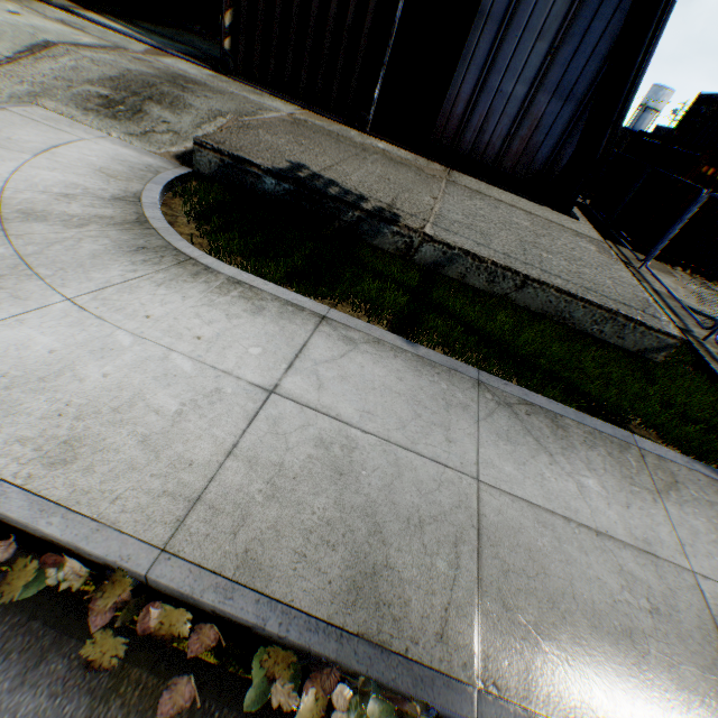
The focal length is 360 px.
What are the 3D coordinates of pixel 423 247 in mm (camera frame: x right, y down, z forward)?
(1029, -1781, 5727)

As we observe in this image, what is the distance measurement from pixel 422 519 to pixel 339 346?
73.0 inches

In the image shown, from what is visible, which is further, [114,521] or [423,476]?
[423,476]

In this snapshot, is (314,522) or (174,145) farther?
(174,145)

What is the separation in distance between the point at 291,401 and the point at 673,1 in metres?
11.3

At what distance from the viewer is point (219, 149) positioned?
5.68 metres

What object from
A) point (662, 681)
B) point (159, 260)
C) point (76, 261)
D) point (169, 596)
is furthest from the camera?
point (159, 260)

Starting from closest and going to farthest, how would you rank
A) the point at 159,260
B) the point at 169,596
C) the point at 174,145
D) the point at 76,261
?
the point at 169,596 → the point at 76,261 → the point at 159,260 → the point at 174,145

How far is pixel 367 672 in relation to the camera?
1857mm

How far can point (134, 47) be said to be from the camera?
9648mm

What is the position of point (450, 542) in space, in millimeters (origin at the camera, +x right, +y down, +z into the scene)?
(638, 1279, 2504)

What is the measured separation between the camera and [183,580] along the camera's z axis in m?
1.91

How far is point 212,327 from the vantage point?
3387mm

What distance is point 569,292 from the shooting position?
554cm

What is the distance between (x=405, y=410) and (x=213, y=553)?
1.91 metres

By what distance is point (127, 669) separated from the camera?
5.75 ft

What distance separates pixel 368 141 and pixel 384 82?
1.74 m

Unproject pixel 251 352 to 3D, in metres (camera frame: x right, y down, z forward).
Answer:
(-0.98, -0.06, 3.29)

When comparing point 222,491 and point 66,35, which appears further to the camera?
point 66,35

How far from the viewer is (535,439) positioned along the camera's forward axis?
3.56m

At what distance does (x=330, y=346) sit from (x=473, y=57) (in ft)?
31.5

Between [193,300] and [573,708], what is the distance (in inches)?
163

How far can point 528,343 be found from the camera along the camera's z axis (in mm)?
4906
